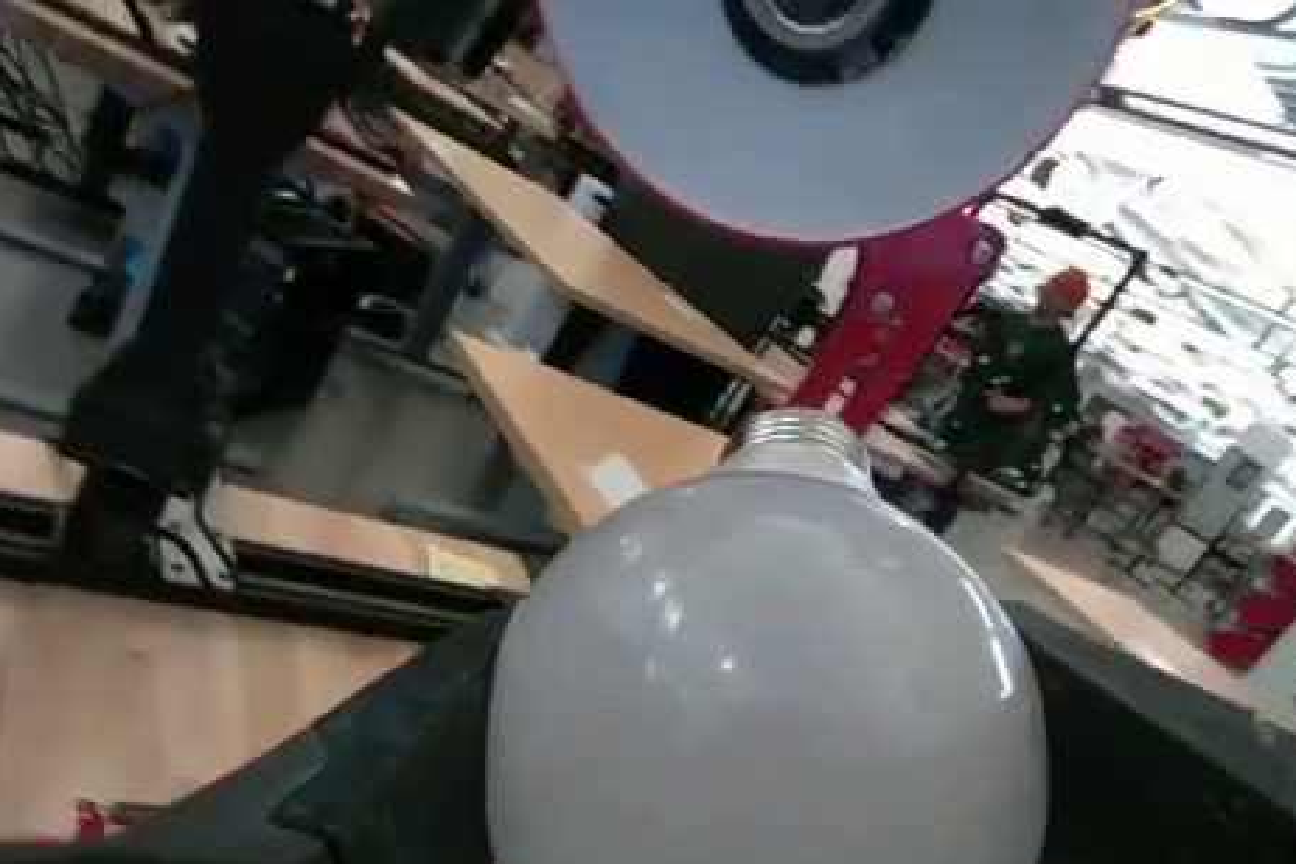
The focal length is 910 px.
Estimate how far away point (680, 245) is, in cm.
290.0
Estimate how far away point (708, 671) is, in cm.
8.0
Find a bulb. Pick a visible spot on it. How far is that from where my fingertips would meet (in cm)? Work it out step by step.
Where the fingertips would meet: pixel (750, 653), depth: about 10.9 cm
Bulb: pixel (767, 727), depth: about 7.9 cm
Ahead = object depth - fingertip depth = 7.9 - 10.9 = -3.0 cm
Right of the fingertips: about -0.1 cm
Down from the fingertips: about 0.1 cm
Distance = sqrt(ahead^2 + right^2 + down^2) = sqrt((-3.0)^2 + (-0.1)^2 + 0.1^2) = 3.0 cm
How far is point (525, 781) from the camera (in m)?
0.084
